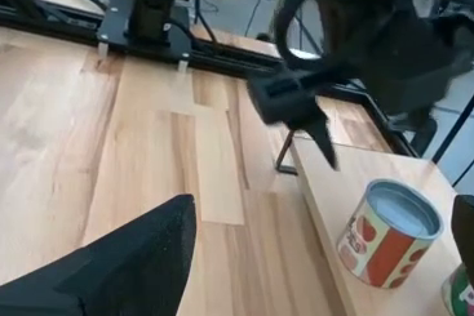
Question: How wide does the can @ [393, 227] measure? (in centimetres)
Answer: Approximately 5.8 centimetres.

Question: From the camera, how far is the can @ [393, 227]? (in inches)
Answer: Approximately 11.7 inches.

